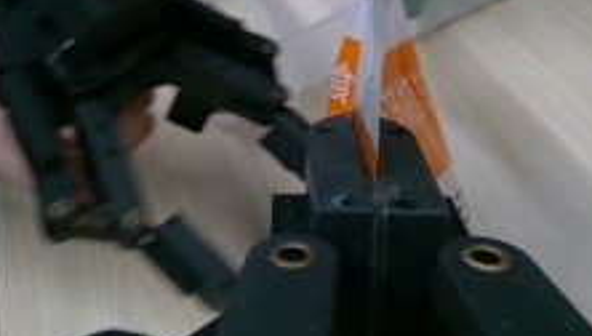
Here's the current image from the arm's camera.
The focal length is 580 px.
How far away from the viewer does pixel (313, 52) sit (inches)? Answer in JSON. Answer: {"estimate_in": 12.3}
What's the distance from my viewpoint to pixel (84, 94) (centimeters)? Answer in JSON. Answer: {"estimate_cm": 20.0}
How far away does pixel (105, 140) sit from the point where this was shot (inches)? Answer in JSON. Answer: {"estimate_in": 7.7}
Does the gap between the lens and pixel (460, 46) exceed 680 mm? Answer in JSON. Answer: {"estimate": false}
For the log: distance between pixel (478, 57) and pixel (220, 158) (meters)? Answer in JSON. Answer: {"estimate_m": 0.159}
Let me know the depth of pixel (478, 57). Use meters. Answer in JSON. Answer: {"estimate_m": 0.330}
